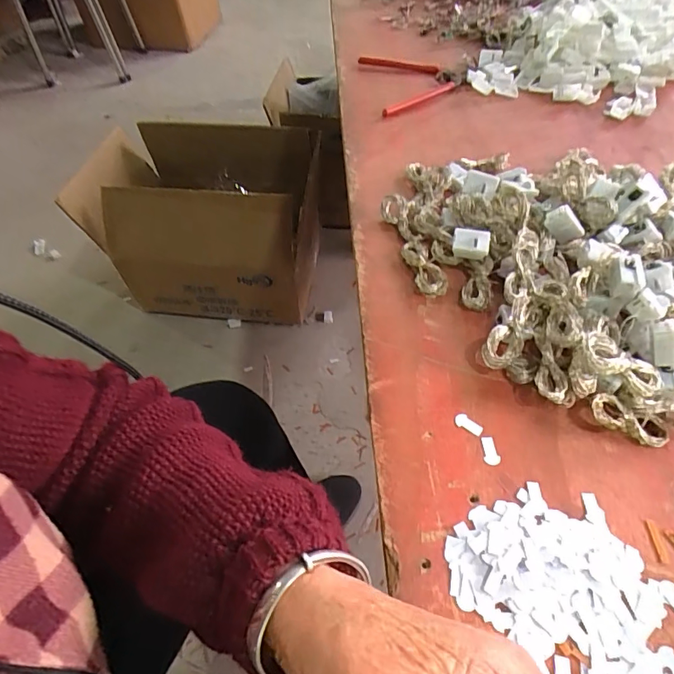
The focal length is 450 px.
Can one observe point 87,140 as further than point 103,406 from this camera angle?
Yes

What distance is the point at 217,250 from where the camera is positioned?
2.793ft

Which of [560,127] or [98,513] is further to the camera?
[560,127]

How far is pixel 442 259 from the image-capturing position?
0.360 metres

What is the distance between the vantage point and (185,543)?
0.660 feet

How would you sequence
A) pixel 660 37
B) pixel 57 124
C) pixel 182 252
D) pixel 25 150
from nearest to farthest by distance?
1. pixel 660 37
2. pixel 182 252
3. pixel 25 150
4. pixel 57 124

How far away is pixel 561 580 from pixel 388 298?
0.686ft

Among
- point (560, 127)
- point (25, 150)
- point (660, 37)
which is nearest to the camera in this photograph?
point (560, 127)

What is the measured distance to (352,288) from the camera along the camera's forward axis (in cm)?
108.3

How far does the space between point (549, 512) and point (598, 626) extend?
0.180 feet

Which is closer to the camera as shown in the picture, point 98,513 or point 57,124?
point 98,513

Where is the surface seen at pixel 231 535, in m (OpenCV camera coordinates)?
(-0.046, 0.086, 0.194)

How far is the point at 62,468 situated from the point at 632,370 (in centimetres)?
34.5

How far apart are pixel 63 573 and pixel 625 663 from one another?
10.46 inches

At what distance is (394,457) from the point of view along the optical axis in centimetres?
27.2

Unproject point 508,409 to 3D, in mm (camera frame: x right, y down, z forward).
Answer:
(112, 47, 292)

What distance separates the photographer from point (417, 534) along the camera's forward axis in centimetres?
24.7

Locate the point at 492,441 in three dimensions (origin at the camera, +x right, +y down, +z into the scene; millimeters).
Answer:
(96, 65, 278)

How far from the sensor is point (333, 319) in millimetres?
1037

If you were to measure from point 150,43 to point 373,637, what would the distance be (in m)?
2.390

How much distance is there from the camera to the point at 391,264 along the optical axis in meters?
0.368

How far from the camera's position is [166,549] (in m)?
0.210

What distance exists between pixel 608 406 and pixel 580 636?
0.128 metres
